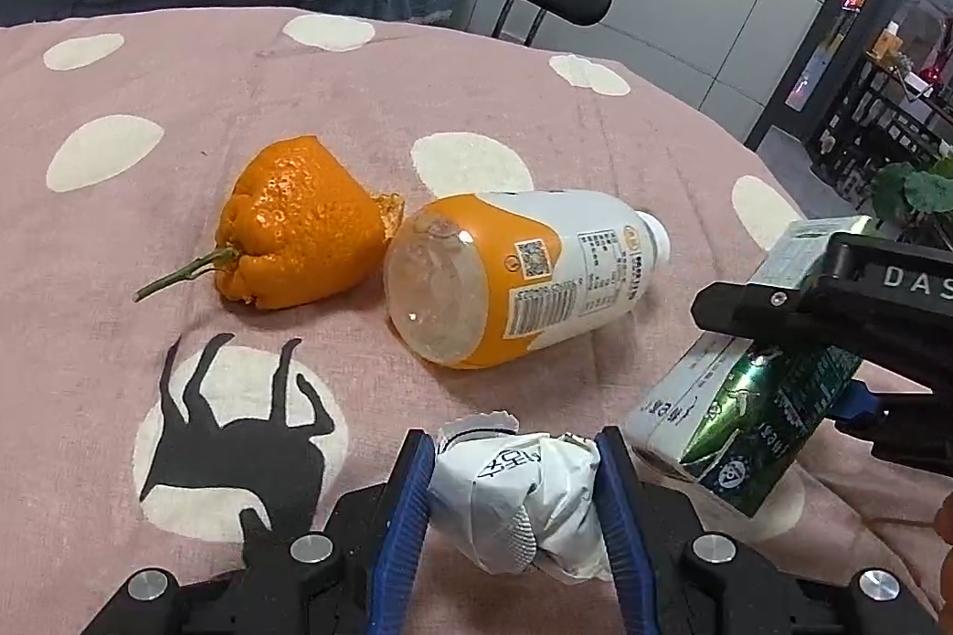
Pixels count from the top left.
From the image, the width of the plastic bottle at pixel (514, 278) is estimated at 5.7 cm.
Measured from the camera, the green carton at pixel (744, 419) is 16.0 cm away.
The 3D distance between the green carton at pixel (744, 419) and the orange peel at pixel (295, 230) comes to 15.7 cm.
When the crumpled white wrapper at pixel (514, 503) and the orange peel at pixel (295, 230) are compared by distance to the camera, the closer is the crumpled white wrapper.
